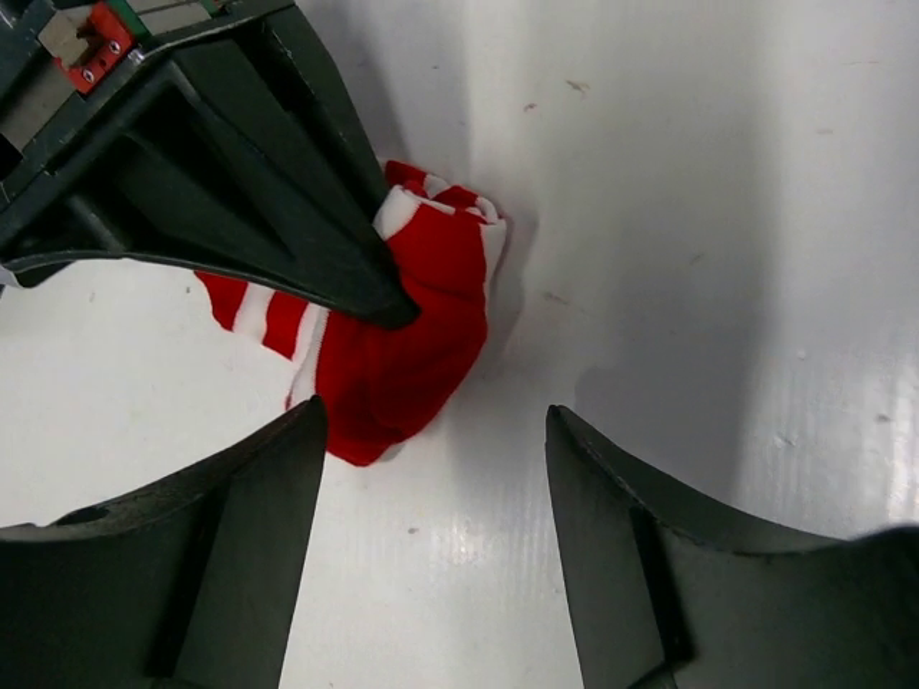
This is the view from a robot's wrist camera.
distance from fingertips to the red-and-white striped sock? About 1.8cm straight-line.
